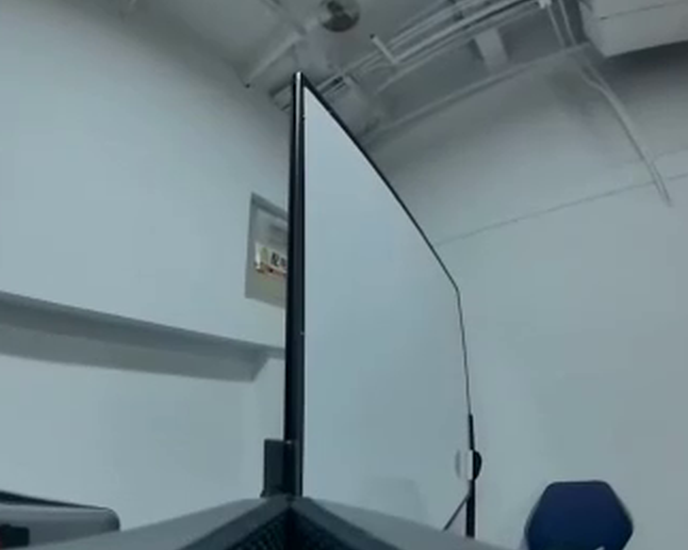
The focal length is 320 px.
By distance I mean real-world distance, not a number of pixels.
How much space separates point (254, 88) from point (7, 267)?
170.7 cm

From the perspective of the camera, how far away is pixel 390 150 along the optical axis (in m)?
2.385

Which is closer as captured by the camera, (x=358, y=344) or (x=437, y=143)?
(x=358, y=344)

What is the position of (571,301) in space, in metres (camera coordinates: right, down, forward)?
(1.125, 0.092, 1.460)

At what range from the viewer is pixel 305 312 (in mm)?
350

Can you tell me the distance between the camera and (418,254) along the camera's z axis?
0.928 meters

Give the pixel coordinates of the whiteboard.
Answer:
(367, 348)

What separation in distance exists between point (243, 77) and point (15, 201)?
1481mm

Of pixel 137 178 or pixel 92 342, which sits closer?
pixel 92 342

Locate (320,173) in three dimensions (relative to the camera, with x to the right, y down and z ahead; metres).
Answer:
(-0.032, -0.148, 0.469)

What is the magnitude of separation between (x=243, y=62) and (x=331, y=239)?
6.183 feet

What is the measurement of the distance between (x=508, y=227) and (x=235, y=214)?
1437 millimetres

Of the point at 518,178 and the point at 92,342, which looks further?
the point at 518,178

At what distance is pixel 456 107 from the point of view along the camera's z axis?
2.168 m

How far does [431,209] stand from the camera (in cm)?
206.5

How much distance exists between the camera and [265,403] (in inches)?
54.19

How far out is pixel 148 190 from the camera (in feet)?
3.536

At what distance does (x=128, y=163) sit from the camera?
1038 mm
